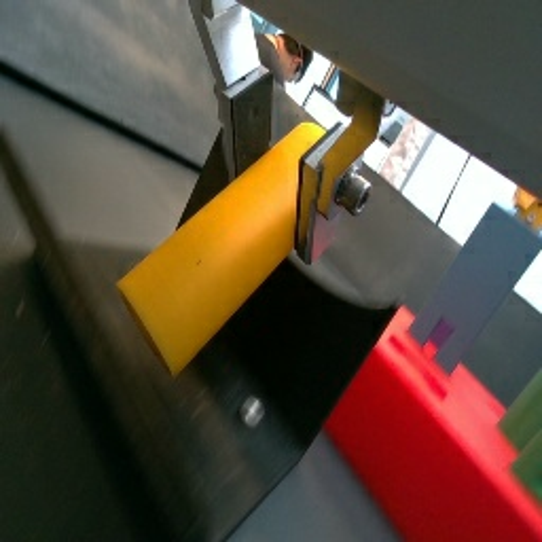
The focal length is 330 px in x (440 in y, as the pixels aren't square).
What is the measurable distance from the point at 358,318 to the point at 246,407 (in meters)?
0.056

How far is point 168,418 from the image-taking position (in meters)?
0.118

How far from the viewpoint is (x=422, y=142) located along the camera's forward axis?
59.7 cm

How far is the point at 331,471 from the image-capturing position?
0.172m

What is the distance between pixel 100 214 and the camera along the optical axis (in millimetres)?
200

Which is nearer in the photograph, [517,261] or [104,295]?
[104,295]

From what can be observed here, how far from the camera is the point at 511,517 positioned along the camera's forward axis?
0.147 metres

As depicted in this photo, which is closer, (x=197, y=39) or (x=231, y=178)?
(x=231, y=178)

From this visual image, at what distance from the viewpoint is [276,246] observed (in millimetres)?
133

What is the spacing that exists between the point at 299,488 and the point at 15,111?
251 millimetres

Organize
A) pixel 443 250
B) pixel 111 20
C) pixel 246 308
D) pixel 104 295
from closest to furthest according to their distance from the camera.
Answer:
pixel 104 295, pixel 246 308, pixel 111 20, pixel 443 250

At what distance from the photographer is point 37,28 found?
26.4 cm

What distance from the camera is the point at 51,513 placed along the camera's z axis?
8.4 centimetres

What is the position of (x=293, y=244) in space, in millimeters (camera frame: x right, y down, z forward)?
(12, -8, 141)

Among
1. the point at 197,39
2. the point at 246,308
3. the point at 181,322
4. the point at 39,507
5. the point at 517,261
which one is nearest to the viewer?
the point at 39,507

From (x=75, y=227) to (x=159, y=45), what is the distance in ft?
0.920

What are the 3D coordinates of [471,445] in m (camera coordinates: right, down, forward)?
(0.102, 0.065, 0.161)

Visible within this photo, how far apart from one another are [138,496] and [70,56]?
299mm

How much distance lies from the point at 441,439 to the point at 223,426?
110mm

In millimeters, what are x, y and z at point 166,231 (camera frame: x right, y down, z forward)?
(-73, -22, 243)

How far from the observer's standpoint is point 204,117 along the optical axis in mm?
446

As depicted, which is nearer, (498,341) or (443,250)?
(498,341)

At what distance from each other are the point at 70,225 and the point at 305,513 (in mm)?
157
